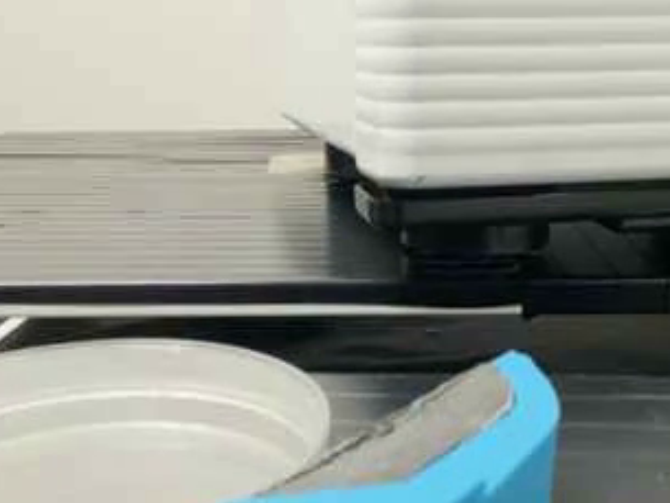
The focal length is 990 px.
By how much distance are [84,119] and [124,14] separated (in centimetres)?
10.5

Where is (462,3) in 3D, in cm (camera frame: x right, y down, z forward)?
(3.4, -6.7, 26.7)

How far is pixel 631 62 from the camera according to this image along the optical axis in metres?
0.278

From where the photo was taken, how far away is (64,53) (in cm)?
92.7

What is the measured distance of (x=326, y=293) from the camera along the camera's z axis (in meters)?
0.319

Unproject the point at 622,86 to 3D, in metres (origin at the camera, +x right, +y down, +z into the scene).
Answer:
(0.082, -0.047, 0.280)

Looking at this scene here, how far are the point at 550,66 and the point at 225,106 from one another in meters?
0.671

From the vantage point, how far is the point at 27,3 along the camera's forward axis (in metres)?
0.922

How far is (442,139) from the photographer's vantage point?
0.928 feet

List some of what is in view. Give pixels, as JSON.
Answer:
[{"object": "petri dish", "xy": [53, 466]}]

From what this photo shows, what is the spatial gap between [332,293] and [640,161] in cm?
10.4

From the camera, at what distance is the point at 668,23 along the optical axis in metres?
0.275

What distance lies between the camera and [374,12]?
0.880 ft

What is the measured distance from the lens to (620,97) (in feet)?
0.929
